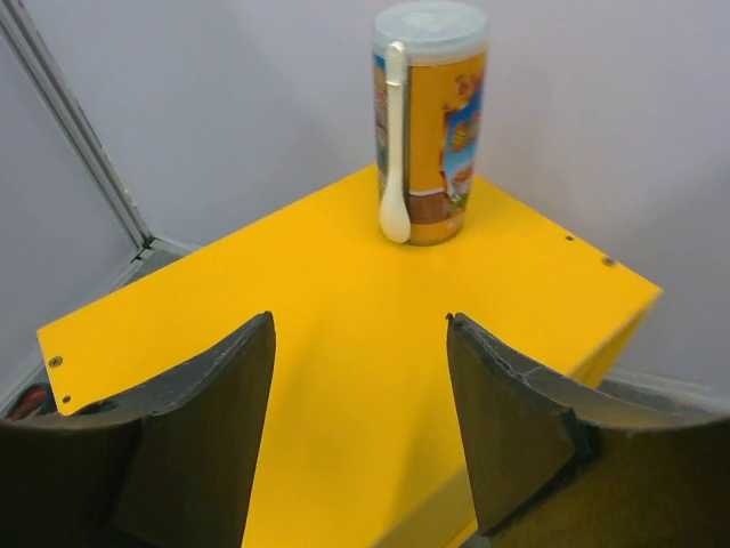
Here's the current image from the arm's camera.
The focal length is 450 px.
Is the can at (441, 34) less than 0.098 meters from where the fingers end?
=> no
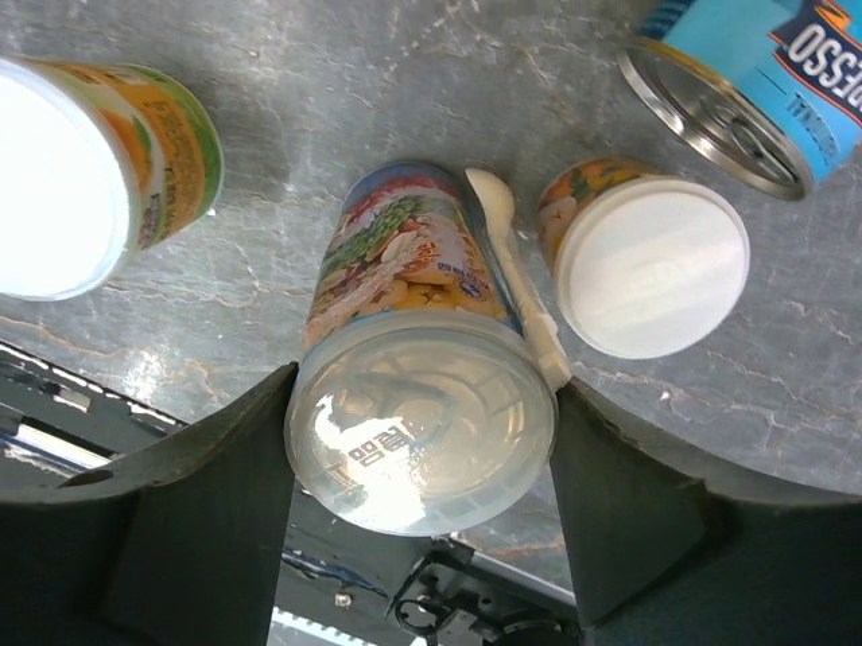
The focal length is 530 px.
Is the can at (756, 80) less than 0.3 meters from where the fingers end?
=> yes
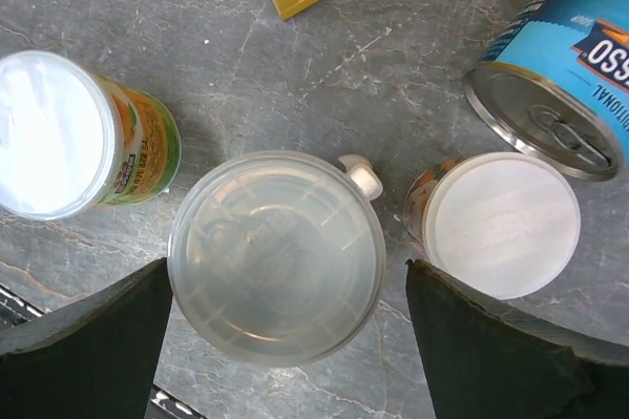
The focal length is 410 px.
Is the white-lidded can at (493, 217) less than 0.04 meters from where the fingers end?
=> no
